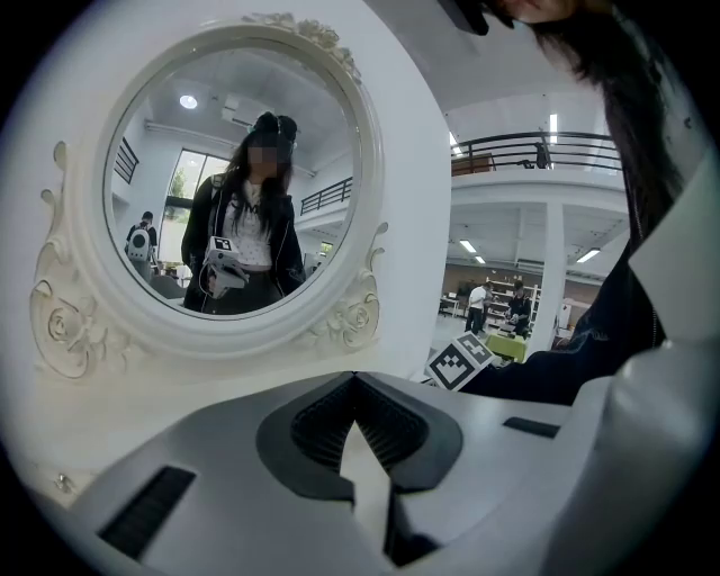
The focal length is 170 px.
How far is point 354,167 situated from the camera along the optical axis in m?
0.340

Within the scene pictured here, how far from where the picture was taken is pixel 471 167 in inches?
85.92

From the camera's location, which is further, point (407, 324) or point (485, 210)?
point (485, 210)

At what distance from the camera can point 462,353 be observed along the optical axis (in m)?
0.210

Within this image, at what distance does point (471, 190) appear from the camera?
2151mm

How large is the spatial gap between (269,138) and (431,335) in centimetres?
97.1

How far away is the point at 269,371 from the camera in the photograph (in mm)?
261

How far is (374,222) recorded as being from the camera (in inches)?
14.03

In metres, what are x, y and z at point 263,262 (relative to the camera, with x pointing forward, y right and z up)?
(0.260, -0.155, 0.041)

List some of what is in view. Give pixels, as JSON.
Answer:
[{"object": "round mirror", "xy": [226, 170]}]

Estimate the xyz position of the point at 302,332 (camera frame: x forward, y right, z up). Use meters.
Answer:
(0.294, -0.100, -0.081)

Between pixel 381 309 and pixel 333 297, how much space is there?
0.190 meters

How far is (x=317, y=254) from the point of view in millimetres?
317

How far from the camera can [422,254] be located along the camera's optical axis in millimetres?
599

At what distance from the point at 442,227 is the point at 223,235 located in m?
0.840

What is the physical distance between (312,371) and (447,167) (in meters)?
1.091

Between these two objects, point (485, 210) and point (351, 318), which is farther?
point (485, 210)

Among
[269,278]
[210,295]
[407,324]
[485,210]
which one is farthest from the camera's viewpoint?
[485,210]
